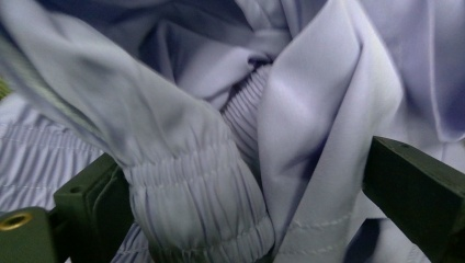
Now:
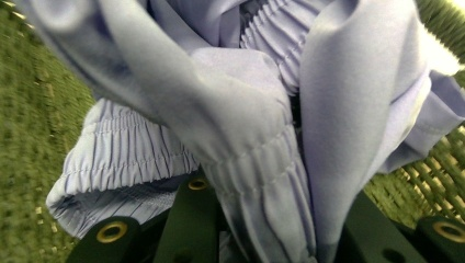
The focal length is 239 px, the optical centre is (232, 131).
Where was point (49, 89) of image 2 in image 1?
out of view
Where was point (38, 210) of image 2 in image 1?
out of view
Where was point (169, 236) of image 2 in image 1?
on the gripper
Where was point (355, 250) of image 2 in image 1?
on the gripper
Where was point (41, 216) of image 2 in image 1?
out of view
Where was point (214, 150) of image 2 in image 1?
moved
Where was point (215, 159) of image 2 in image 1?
moved
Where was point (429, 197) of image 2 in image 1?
out of view
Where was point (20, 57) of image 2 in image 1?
out of view
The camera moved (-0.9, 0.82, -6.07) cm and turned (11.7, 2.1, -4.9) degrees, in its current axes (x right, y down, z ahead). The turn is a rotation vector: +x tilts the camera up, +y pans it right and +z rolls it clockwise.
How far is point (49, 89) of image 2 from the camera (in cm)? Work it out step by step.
In image 1: out of view, so can't triangulate
Depth by eye ≈ 21.2 cm
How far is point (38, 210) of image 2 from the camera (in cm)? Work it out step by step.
In image 1: out of view, so can't triangulate
Depth by eye ≈ 13.3 cm
